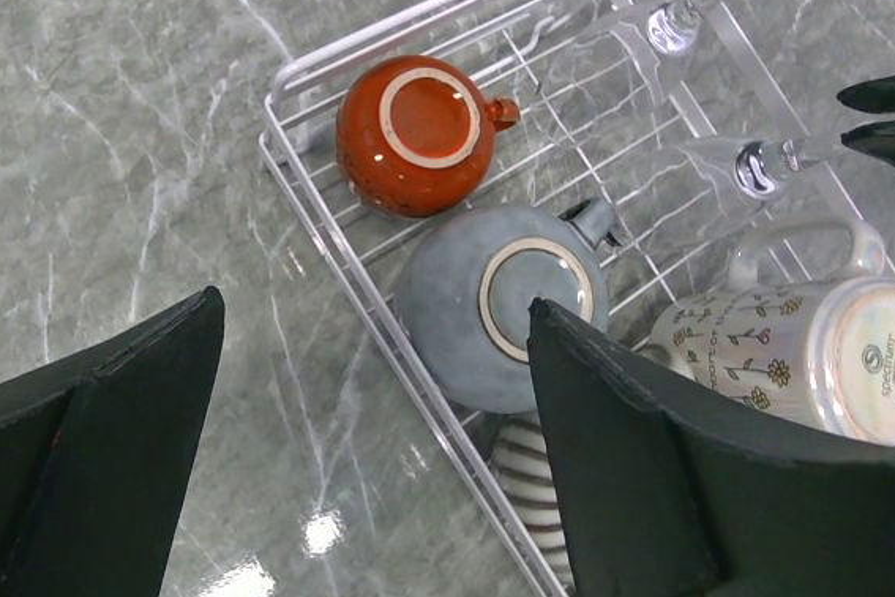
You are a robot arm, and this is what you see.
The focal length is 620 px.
what's the forward distance to the white patterned mug located at column 796, row 351 from the fingertips along the gripper's axis
=> approximately 2 inches
So is the red-brown mug located at column 417, row 138 left of the fingers, or right of them?
=> right
Left/right offset of the grey-teal mug located at column 504, row 304 with respect to the end effector?
=> right 2 inches
How far should I advance the hand so its fingertips are level with the red-brown mug located at column 417, row 138?
=> approximately 6 inches
